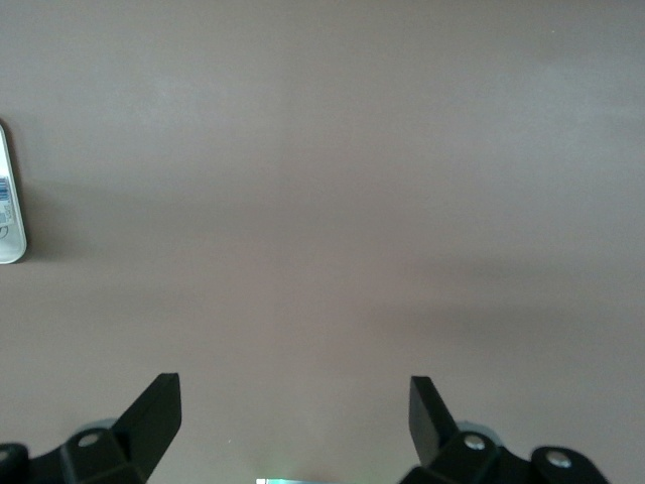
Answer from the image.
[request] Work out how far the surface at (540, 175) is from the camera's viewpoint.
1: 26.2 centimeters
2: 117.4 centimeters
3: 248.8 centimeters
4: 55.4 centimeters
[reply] 4: 55.4 centimeters
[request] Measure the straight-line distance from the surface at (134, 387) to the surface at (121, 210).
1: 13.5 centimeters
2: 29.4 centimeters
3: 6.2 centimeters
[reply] 2: 29.4 centimeters
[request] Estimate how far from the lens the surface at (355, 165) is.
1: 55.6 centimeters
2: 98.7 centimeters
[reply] 1: 55.6 centimeters
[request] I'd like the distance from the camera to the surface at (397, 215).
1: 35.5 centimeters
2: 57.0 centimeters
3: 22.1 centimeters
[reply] 2: 57.0 centimeters
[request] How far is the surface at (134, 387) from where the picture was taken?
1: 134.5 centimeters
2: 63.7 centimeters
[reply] 2: 63.7 centimeters
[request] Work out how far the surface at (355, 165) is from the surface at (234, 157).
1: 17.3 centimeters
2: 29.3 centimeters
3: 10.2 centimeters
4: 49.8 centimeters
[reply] 1: 17.3 centimeters
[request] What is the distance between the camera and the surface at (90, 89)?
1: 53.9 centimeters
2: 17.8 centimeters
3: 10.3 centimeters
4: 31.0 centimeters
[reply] 1: 53.9 centimeters
